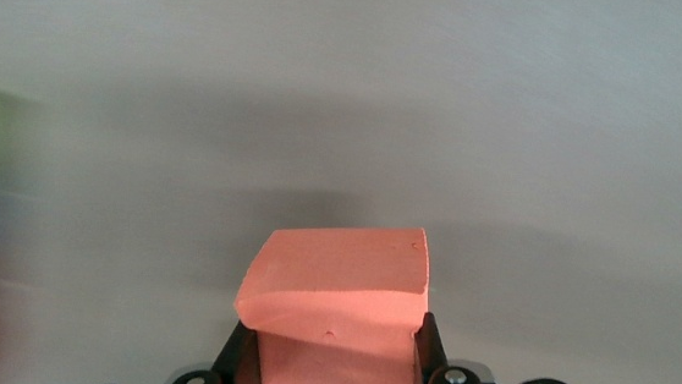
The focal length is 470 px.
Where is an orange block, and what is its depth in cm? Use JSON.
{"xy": [334, 299], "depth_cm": 13.8}
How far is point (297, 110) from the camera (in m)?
0.280
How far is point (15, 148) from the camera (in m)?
0.303
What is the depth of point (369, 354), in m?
0.140
